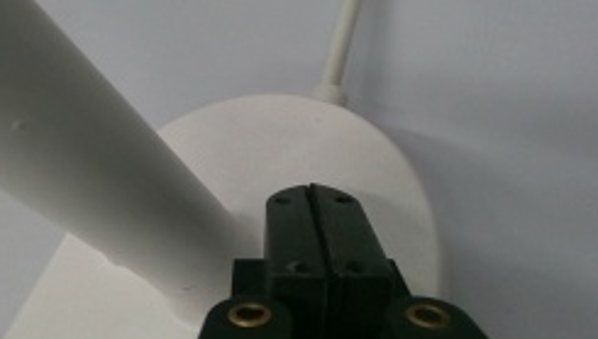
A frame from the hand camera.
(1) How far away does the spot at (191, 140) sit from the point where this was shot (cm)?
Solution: 14.5 centimetres.
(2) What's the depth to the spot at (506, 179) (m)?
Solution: 0.148 metres.
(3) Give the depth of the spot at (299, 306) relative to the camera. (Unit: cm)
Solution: 7.4 centimetres.
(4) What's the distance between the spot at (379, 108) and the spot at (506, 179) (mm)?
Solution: 44 millimetres.
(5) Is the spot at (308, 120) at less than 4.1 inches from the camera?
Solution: No.
